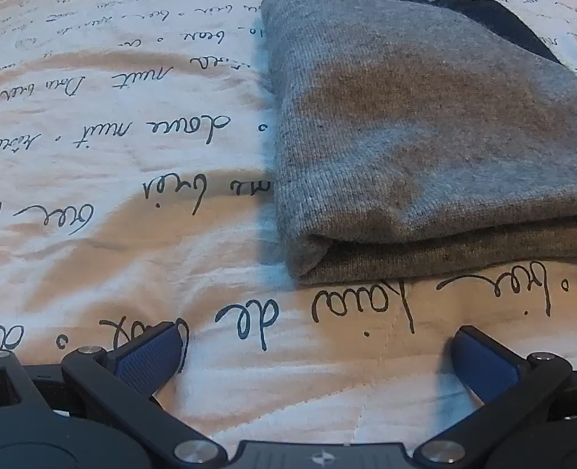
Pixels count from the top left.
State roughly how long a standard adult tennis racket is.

About 69 cm (27 inches)

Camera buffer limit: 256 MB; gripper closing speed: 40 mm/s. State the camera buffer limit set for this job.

256 MB

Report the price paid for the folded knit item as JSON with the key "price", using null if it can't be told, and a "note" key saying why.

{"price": null, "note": "The photo can't show what was paid for it."}

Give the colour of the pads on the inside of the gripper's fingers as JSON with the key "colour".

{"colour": "blue"}

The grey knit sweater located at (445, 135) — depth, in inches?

6.9 inches

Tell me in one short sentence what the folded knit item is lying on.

The folded knit item is lying on a pale sheet printed with handwritten-style words.

